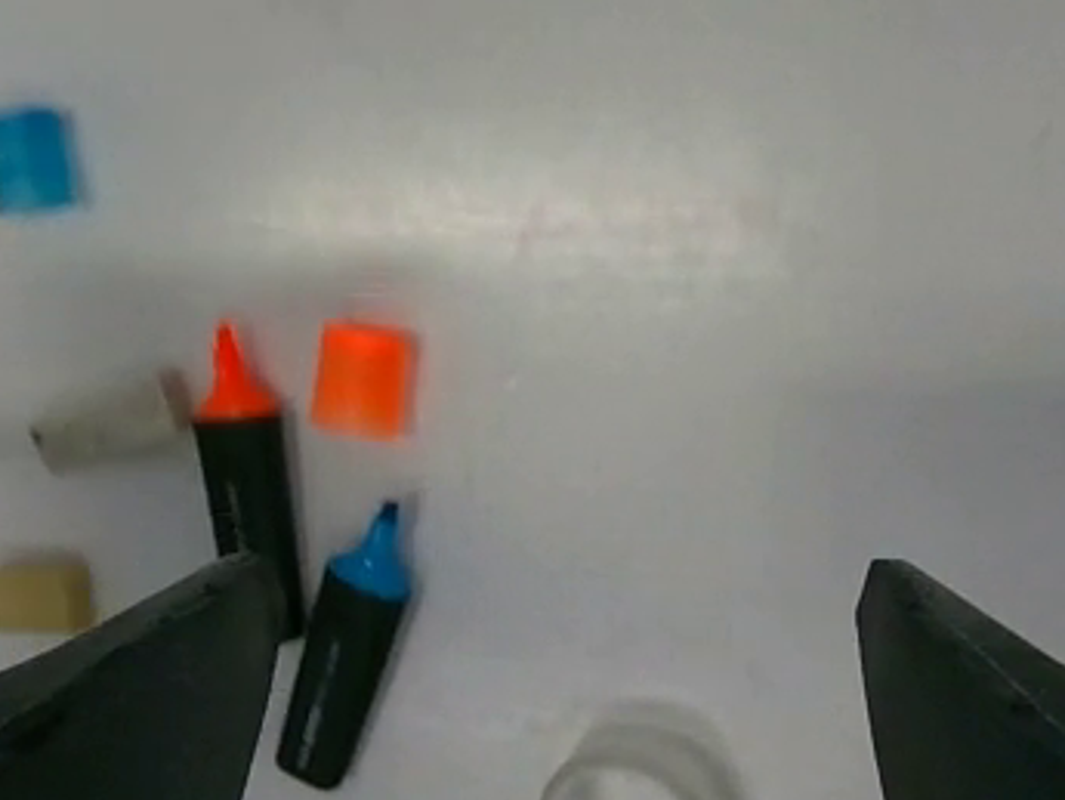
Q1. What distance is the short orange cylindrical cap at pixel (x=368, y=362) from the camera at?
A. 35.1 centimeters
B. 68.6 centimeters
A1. A. 35.1 centimeters

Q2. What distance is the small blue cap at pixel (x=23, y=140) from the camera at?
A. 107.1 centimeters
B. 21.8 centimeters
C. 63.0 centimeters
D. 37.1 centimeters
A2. D. 37.1 centimeters

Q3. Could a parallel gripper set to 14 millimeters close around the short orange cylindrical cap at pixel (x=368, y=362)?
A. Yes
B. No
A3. B. No

